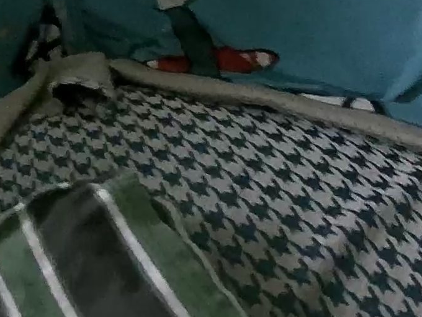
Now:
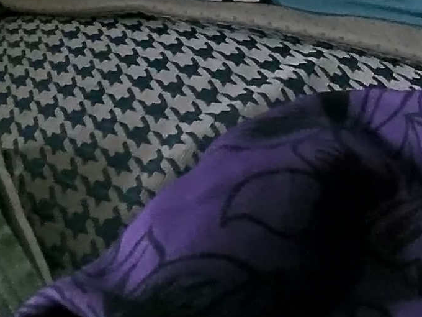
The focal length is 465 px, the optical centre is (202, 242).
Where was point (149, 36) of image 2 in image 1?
[278, 130]
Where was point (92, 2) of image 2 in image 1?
[216, 88]
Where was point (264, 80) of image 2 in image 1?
[386, 184]
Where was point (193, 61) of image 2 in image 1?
[323, 160]
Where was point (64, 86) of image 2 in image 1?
[209, 167]
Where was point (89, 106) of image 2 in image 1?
[239, 190]
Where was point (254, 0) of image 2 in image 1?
[369, 110]
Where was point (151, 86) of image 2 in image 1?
[292, 179]
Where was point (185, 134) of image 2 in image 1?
[335, 226]
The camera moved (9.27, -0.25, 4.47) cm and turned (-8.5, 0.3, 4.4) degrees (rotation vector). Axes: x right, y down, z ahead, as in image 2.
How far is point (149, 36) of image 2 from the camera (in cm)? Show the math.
Match in image 1: (278, 130)
Lens distortion: too large to triangulate
Estimated depth: about 32.8 cm
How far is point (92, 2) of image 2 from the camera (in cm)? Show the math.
Match in image 1: (216, 88)
Lens distortion: too large to triangulate
Estimated depth: about 35.0 cm
